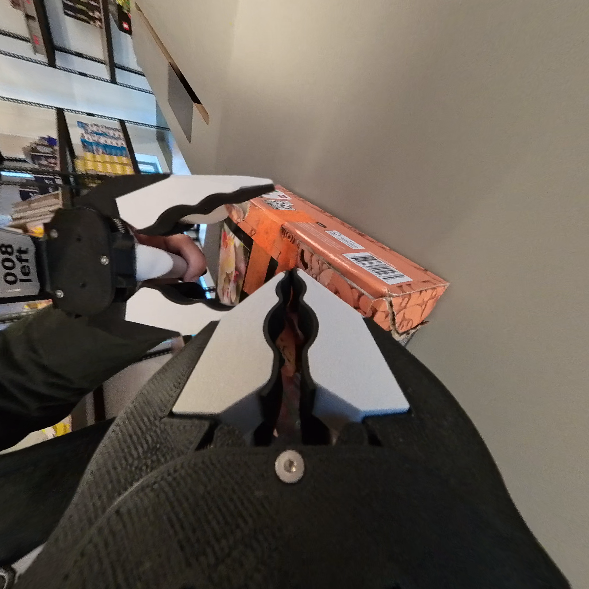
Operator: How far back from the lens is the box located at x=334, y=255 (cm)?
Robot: 13.2
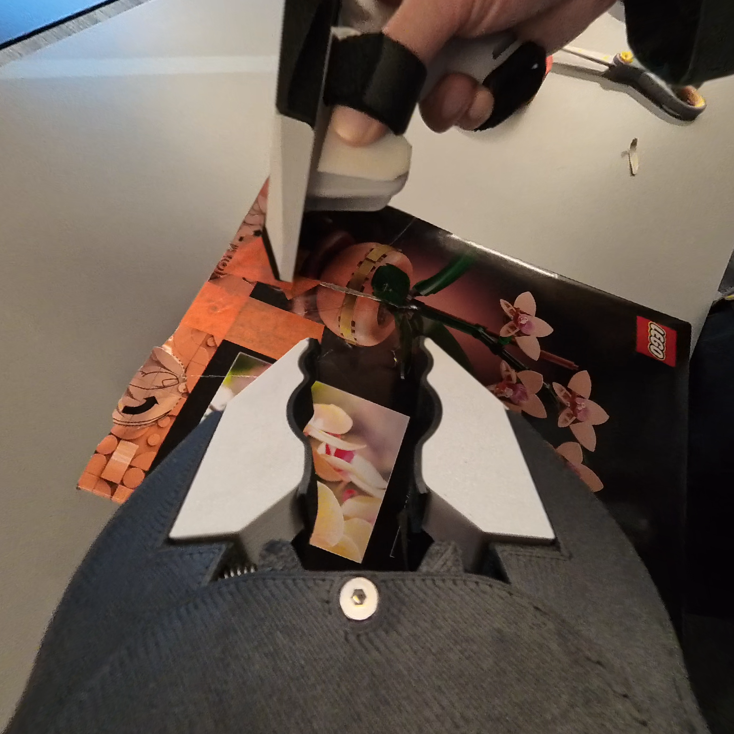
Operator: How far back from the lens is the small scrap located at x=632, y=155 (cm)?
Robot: 33.7
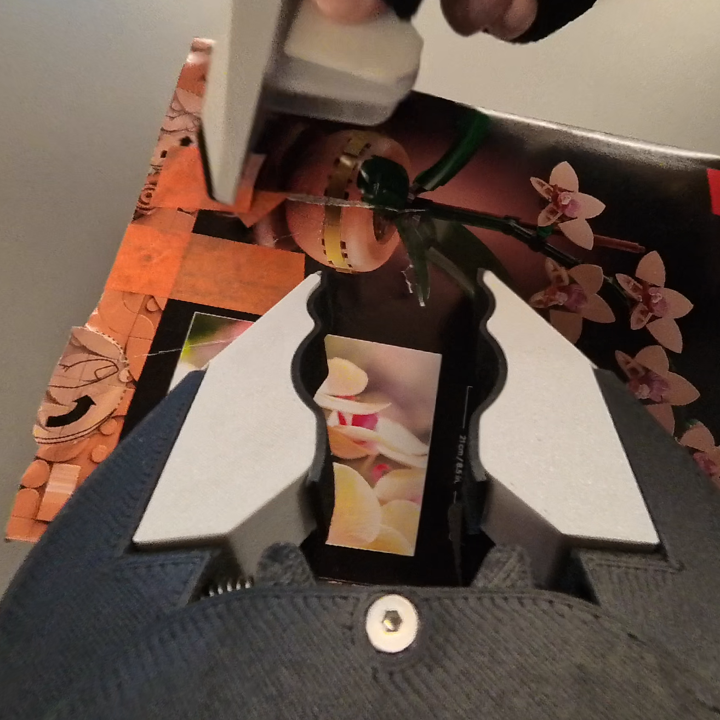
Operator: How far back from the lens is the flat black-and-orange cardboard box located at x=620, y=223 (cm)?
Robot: 15.7
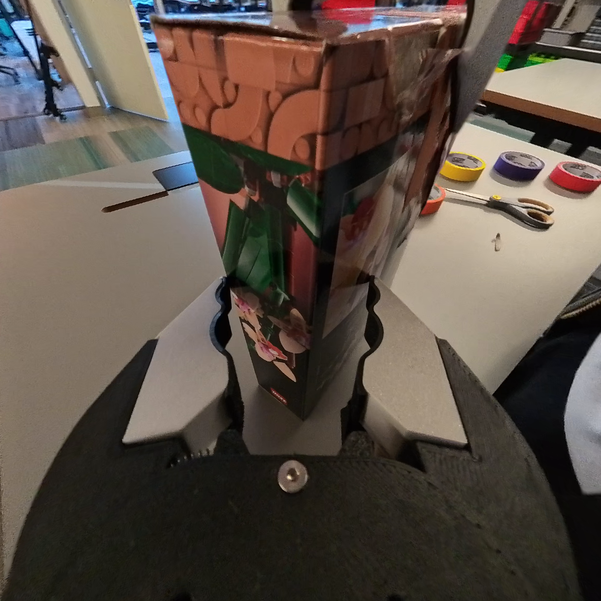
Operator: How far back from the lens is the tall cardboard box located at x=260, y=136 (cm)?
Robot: 6.8
